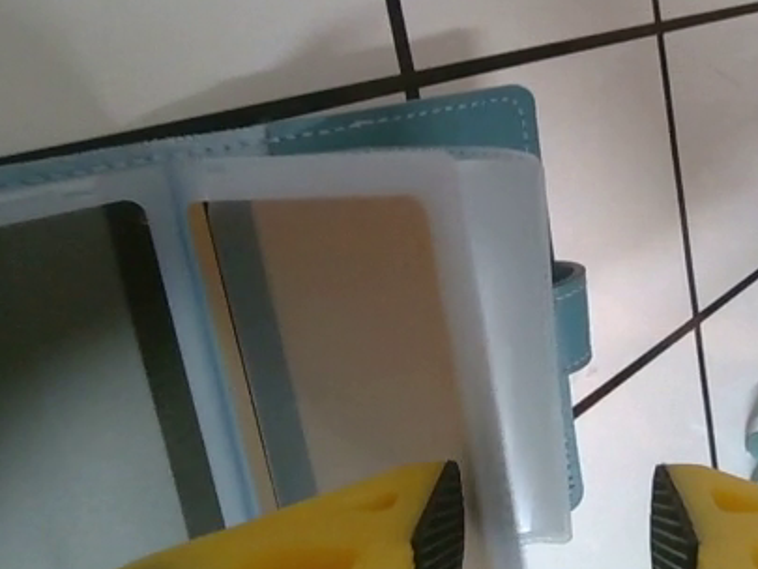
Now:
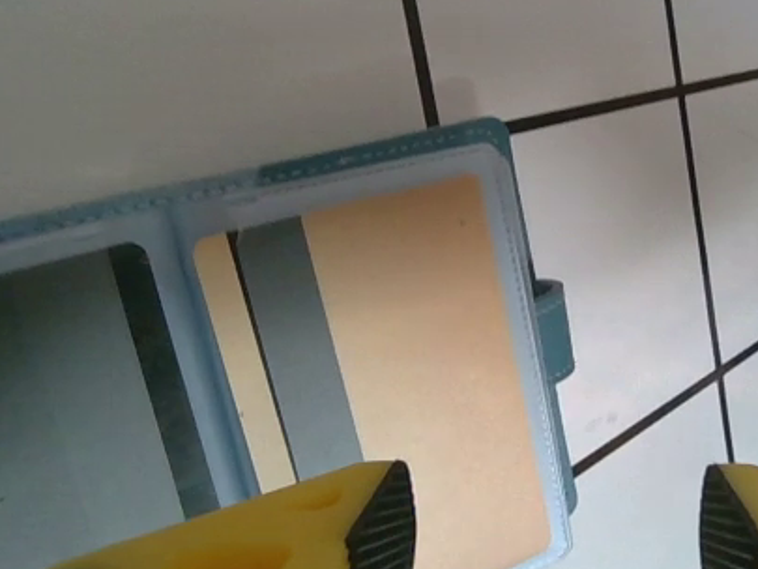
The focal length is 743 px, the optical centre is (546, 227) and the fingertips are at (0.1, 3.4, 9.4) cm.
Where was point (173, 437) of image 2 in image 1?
[169, 414]
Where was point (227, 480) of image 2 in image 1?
[224, 462]
